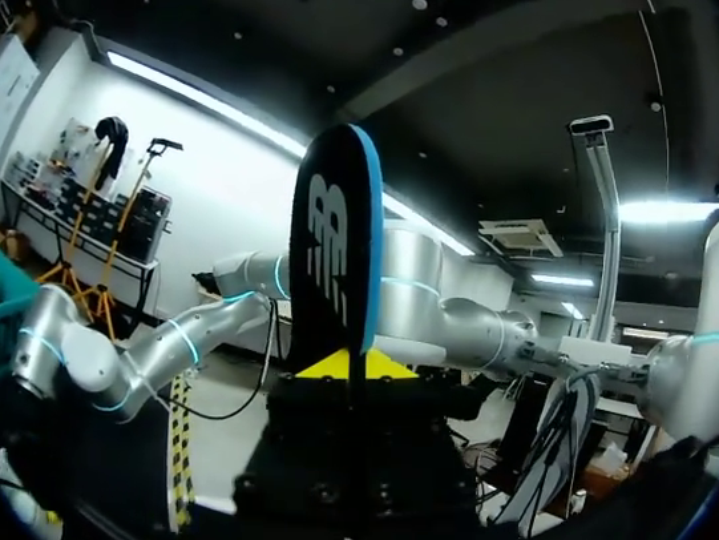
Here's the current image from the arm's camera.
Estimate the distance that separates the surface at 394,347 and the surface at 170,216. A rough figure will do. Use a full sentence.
The distance separating the surface at 394,347 and the surface at 170,216 is roughly 3.0 metres.
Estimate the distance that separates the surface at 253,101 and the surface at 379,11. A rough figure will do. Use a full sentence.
The distance separating the surface at 253,101 and the surface at 379,11 is roughly 1.7 metres.
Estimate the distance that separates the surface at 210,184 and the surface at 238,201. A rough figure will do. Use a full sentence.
The distance separating the surface at 210,184 and the surface at 238,201 is roughly 0.4 metres.
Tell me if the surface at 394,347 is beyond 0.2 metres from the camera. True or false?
true
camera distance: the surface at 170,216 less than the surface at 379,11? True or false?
false
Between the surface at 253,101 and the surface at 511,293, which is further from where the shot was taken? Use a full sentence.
Comparing how far the surface at 511,293 and the surface at 253,101 are from the camera, the farther is the surface at 511,293.
